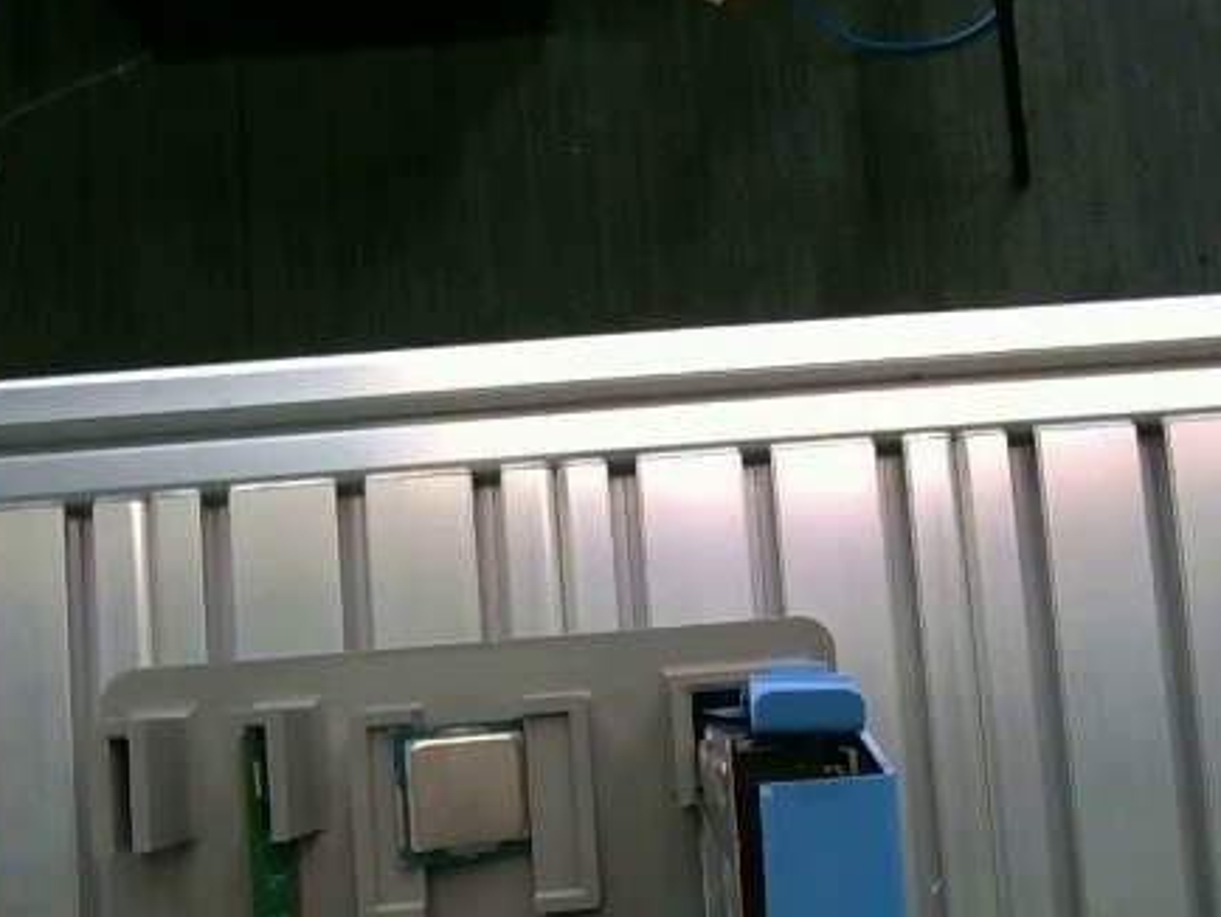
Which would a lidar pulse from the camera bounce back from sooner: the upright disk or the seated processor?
The upright disk.
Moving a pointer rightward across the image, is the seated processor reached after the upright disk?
No.
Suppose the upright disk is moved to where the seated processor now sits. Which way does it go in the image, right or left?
Left.
